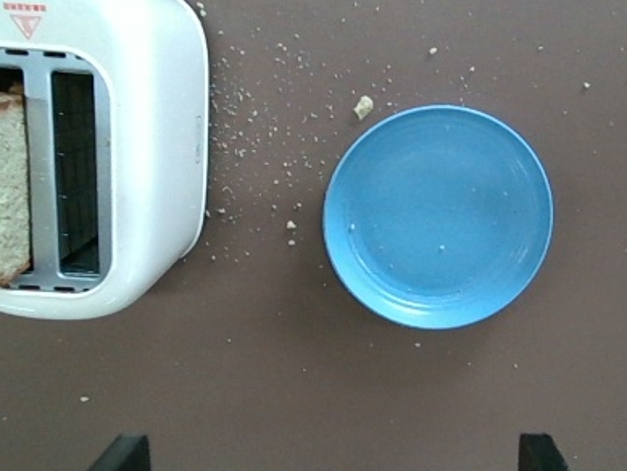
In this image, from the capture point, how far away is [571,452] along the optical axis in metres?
0.61

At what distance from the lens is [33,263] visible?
417mm

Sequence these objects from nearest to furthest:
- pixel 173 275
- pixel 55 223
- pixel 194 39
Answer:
pixel 55 223 < pixel 194 39 < pixel 173 275

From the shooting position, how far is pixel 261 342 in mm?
592

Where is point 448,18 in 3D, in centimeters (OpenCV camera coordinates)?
(11.3, -18.1, 50.5)

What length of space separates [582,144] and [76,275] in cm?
41.6

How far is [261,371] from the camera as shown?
1.970ft

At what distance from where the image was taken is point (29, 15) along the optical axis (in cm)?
36.8

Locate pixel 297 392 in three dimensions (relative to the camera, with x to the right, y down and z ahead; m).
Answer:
(-0.014, 0.149, 0.604)

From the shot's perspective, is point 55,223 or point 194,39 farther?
point 194,39

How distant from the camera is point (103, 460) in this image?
0.14 m

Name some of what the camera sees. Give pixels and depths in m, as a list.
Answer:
- blue plate (440, 218): 0.546 m
- toaster (144, 126): 0.389 m

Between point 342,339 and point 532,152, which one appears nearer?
point 532,152

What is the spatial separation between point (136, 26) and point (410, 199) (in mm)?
268

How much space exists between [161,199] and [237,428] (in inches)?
11.32

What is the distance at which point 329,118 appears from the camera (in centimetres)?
53.4

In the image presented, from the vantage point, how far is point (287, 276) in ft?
1.88

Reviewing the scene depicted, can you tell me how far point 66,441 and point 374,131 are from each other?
42.0 centimetres
